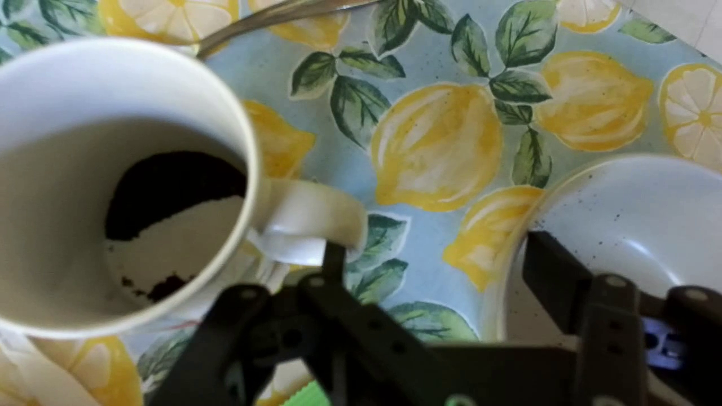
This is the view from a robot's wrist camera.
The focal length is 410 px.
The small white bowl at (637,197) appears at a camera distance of 7 inches.
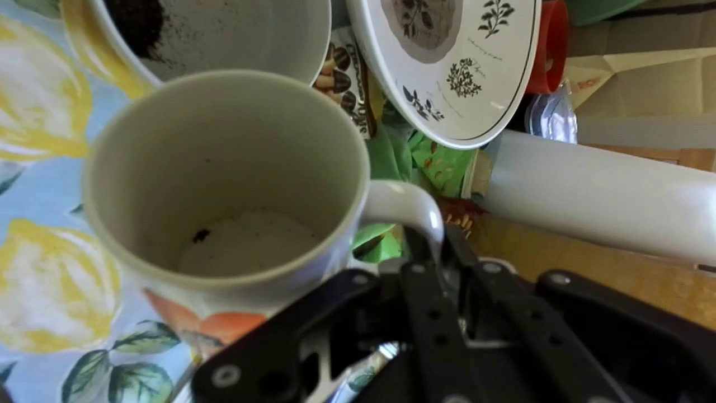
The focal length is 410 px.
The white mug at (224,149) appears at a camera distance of 6 inches.
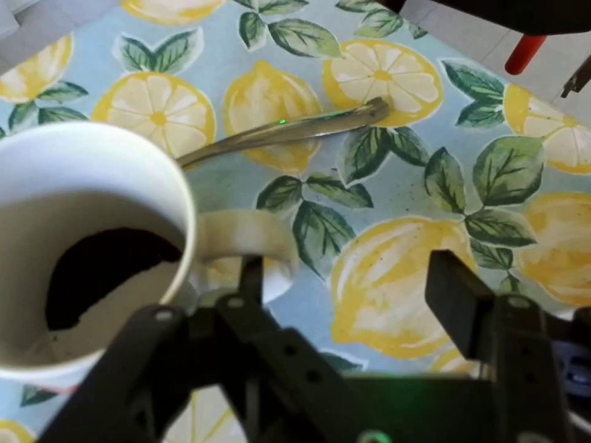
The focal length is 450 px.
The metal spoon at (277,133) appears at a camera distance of 11 inches.
